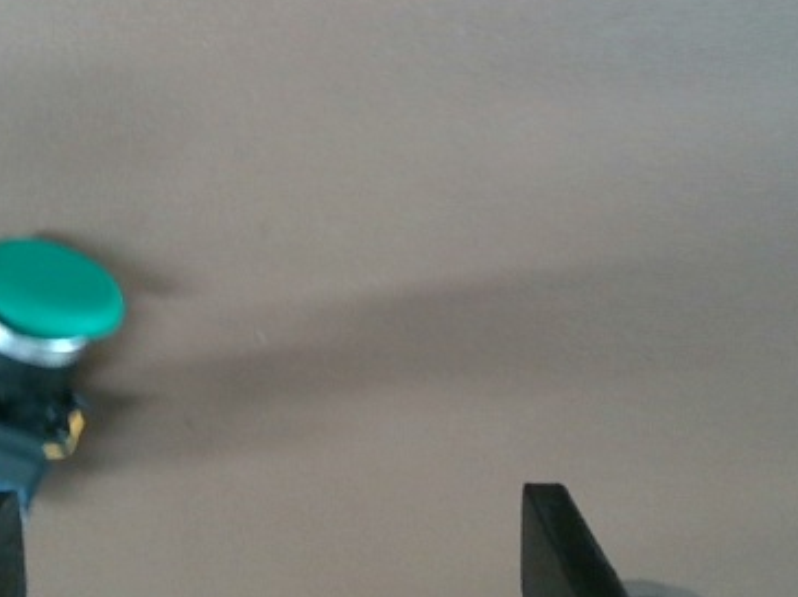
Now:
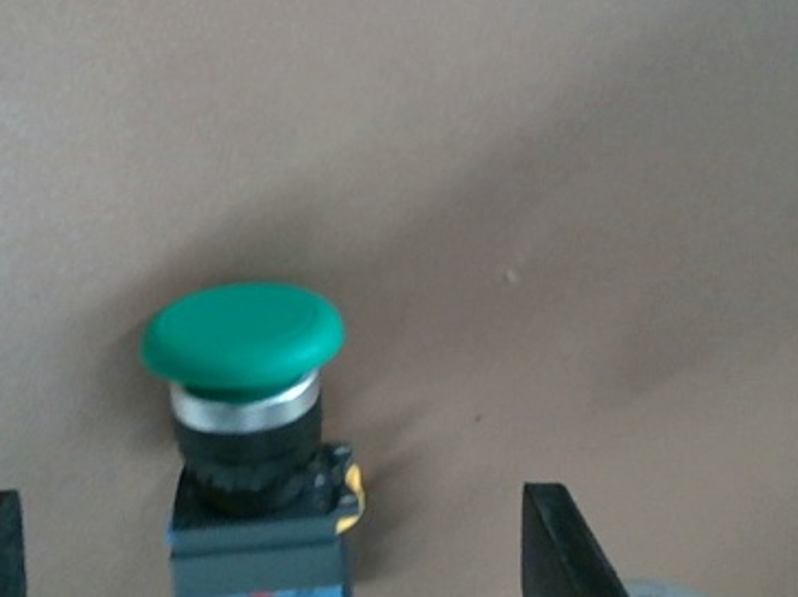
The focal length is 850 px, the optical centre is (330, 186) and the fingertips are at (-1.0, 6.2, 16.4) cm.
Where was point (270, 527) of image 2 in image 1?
out of view
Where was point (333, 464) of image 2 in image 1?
[65, 407]
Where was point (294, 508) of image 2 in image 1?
[21, 423]
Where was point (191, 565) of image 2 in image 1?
out of view
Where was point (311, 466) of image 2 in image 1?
[48, 401]
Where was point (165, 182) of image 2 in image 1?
[49, 151]
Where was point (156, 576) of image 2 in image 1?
out of view
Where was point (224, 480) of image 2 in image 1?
out of view
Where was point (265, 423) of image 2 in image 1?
[31, 359]
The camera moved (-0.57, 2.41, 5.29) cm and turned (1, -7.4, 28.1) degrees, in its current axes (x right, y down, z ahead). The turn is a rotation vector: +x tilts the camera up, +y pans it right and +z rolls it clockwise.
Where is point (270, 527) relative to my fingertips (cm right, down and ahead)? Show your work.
Match in image 1: out of view, so can't triangulate
Depth ≈ 16.4 cm
Right of the camera = (x - centre x) × depth / focal length = (270 - 330) × 16.4 / 850 = -1.2 cm
Down from the camera = (y - centre y) × depth / focal length = (527 - 186) × 16.4 / 850 = 6.6 cm
Offset = (right, down, depth) - fingertips = (-1.2, 6.6, 16.4) - (-1.0, 6.2, 16.4) = (-0.2, 0.4, 0.0) cm
Between the fingers? yes
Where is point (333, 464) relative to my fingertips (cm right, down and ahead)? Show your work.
Match in image 1: (65, 407)
Lens distortion: small, but the shift is too small to rely on once the turn is undone
Depth ≈ 18.1 cm
Right of the camera = (x - centre x) × depth / focal length = (333 - 330) × 18.1 / 850 = 0.1 cm
Down from the camera = (y - centre y) × depth / focal length = (464 - 186) × 18.1 / 850 = 5.9 cm
Offset = (right, down, depth) - fingertips = (0.1, 5.9, 18.1) - (-1.0, 6.2, 16.4) = (1.1, -0.3, 1.7) cm
Between the fingers? no
